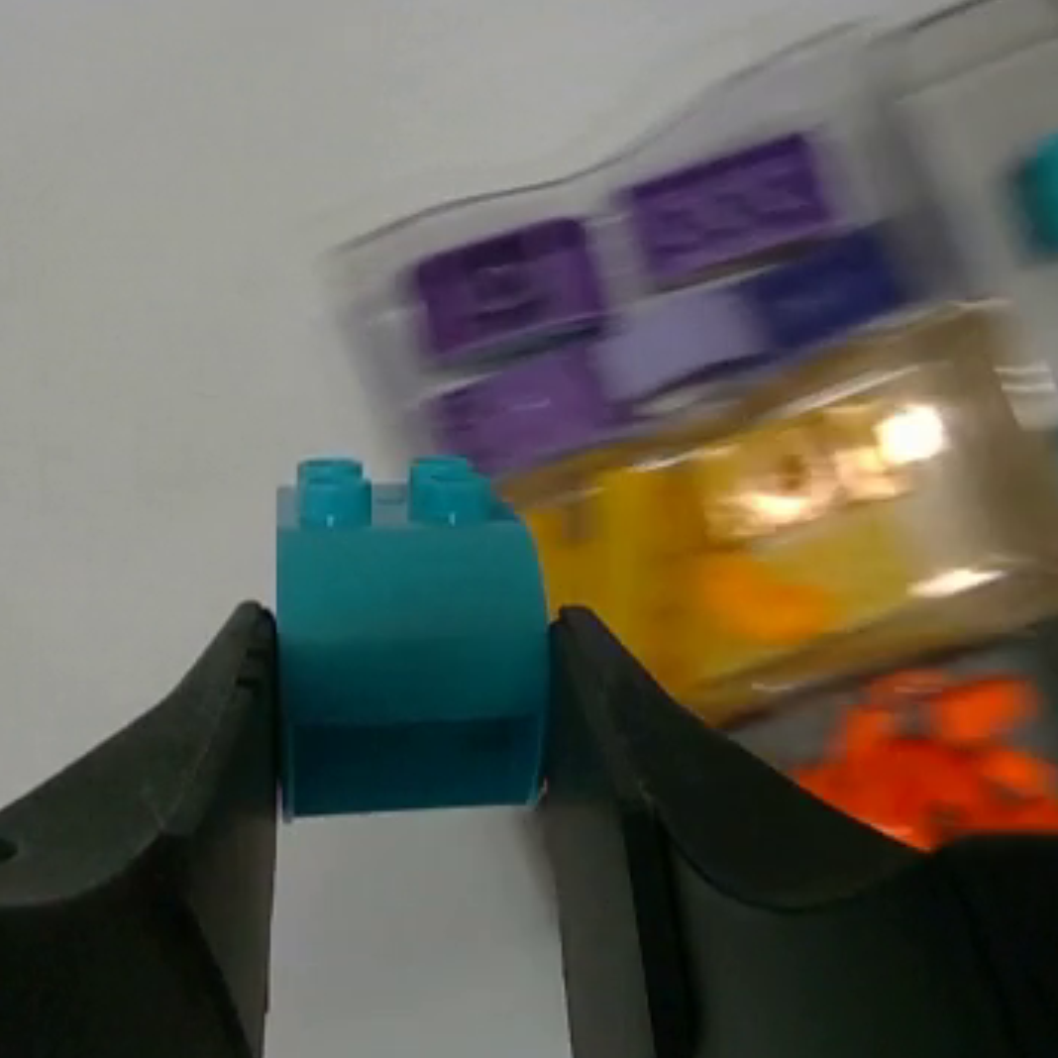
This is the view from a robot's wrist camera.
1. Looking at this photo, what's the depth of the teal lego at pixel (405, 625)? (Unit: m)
0.134 meters
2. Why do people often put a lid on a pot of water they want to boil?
A lid traps heat and steam, so the water boils sooner.
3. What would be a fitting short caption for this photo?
Gripper holding a teal toy brick
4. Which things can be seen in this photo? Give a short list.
Black gripper jaws, teal block, clear containers, purple, yellow and orange pieces
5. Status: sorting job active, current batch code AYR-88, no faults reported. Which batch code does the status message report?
The current batch code is AYR-88.
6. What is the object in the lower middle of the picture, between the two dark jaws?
A teal toy building block
